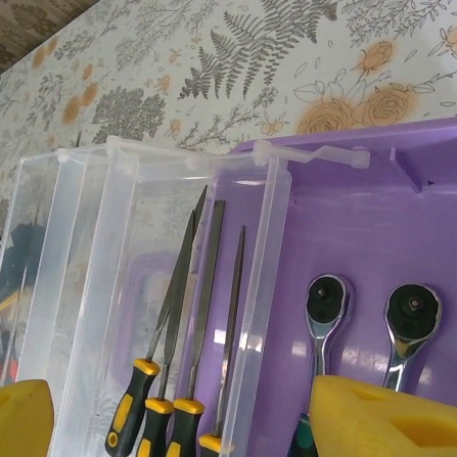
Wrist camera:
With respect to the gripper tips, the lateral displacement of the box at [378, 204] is 5 inches to the right.
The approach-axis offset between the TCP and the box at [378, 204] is 6 inches.
